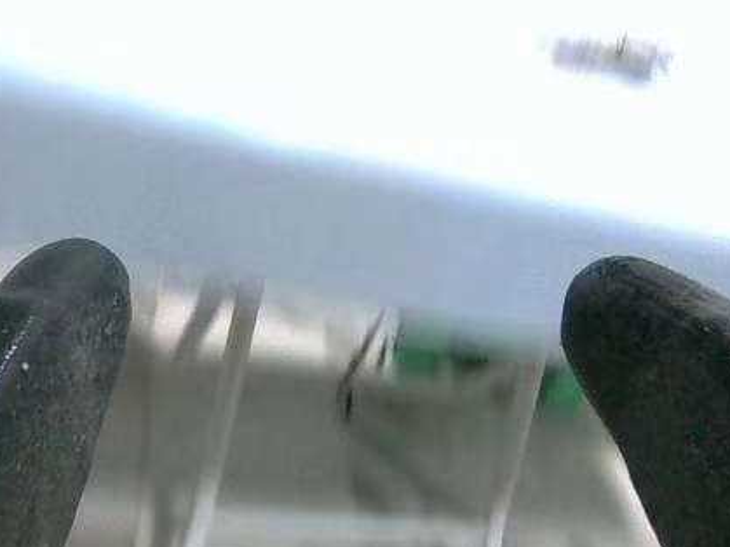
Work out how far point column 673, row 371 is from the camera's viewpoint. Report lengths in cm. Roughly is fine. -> Around 8 cm.
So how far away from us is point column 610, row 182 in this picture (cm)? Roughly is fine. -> I'd say 18 cm.
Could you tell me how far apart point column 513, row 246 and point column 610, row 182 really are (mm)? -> 45 mm
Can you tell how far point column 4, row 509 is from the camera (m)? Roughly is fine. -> The depth is 0.06 m.
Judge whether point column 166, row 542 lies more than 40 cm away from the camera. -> yes
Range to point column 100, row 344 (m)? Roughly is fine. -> Somewhere near 0.09 m.
